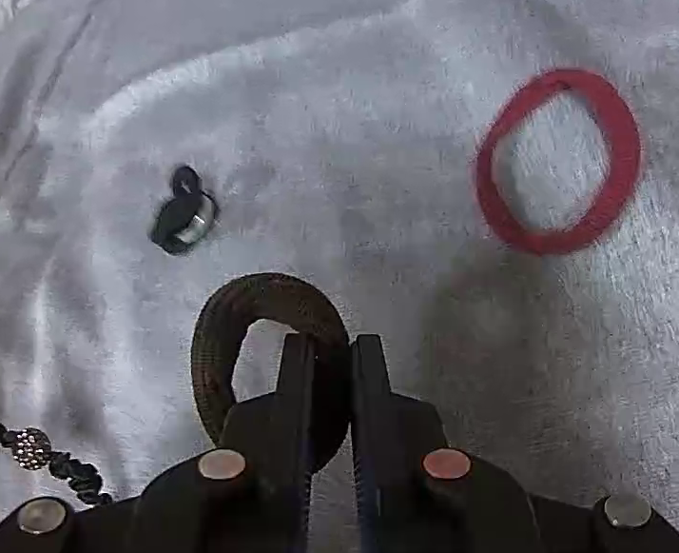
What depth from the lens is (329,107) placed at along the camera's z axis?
220 millimetres

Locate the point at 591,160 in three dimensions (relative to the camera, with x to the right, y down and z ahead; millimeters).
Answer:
(71, -31, 152)

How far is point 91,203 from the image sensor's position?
0.886 feet

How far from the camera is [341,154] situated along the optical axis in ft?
0.679

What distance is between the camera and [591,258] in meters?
0.149

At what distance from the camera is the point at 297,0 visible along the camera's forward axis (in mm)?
267

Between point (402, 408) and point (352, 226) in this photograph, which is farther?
point (352, 226)

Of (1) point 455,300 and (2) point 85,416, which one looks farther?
(2) point 85,416

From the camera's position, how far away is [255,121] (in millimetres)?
236

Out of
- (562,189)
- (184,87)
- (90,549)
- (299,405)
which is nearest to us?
(90,549)

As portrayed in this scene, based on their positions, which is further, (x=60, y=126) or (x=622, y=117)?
(x=60, y=126)

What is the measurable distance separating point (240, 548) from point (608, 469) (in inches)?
3.77

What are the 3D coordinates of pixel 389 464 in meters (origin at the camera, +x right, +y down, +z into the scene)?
(0.008, 0.029, 0.085)

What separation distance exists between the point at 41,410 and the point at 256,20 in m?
0.212

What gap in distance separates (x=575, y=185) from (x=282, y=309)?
0.293 feet

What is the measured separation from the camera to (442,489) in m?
0.079

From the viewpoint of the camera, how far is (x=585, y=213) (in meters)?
0.149

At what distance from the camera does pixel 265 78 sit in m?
0.246

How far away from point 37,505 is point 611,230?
0.146 metres

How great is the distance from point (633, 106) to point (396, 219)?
3.40 inches

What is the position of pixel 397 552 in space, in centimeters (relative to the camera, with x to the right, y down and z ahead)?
(0.8, 3.7, 7.2)

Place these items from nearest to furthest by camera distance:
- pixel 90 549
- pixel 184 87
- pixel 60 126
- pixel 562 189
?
pixel 90 549 → pixel 562 189 → pixel 184 87 → pixel 60 126

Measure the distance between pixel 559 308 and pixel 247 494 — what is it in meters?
0.102
